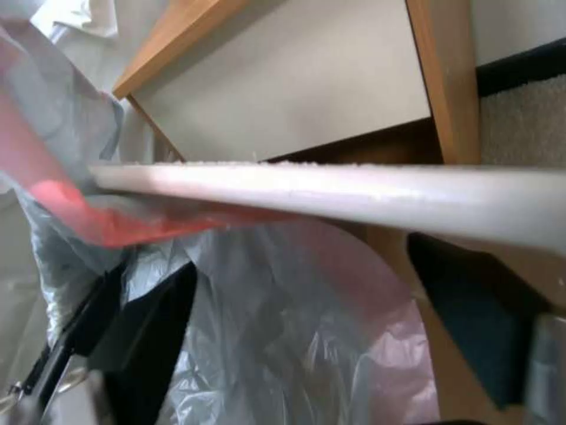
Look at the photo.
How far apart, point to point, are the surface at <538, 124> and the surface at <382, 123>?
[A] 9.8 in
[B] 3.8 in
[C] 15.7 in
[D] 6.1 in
[C] 15.7 in
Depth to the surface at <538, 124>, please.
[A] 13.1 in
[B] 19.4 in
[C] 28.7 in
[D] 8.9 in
[B] 19.4 in
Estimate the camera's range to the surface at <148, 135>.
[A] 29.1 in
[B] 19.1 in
[B] 19.1 in
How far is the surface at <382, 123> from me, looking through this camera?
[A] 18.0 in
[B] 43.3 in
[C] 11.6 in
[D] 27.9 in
[C] 11.6 in
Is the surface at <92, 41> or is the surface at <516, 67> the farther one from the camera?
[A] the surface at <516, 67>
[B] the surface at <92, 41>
[A] the surface at <516, 67>
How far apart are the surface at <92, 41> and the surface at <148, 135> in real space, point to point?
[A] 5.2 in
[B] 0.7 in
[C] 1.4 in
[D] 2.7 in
[A] 5.2 in
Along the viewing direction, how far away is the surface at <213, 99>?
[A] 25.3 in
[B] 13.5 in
[B] 13.5 in
